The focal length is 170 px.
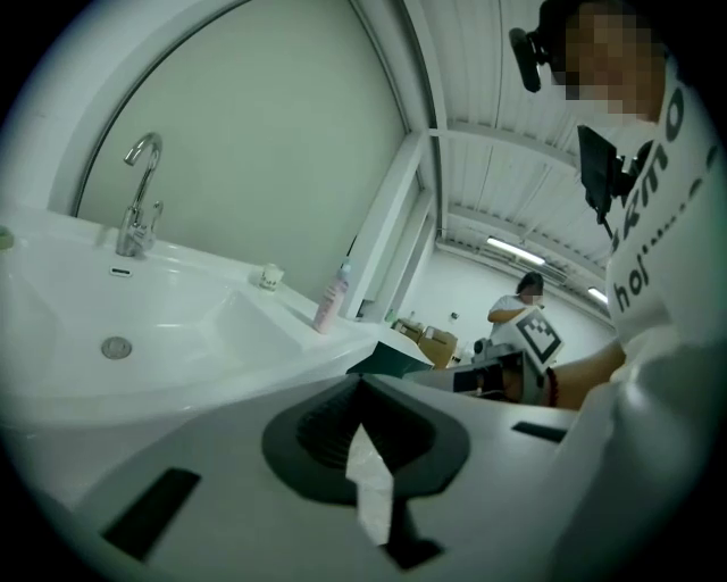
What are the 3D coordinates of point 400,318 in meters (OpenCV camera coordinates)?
(0.704, 0.500, 3.088)

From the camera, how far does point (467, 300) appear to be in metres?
3.77

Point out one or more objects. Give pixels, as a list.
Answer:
- basin (136,331)

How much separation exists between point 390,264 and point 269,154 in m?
1.96

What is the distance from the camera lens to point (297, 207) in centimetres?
85.4

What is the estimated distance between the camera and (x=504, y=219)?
2.40m

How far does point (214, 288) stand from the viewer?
37.7 centimetres

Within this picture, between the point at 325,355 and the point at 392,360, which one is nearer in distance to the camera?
the point at 325,355

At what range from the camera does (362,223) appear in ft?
4.79

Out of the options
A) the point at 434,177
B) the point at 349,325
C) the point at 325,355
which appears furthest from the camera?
the point at 434,177

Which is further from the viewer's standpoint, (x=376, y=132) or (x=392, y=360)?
(x=376, y=132)

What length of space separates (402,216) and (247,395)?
2.37 metres

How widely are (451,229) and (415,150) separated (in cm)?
263.4

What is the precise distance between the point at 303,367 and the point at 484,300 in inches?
179.79

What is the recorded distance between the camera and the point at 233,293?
410 mm

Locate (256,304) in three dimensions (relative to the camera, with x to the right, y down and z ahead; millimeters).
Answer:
(-271, 31, 397)

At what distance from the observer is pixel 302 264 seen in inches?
42.20

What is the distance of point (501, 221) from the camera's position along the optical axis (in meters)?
2.43
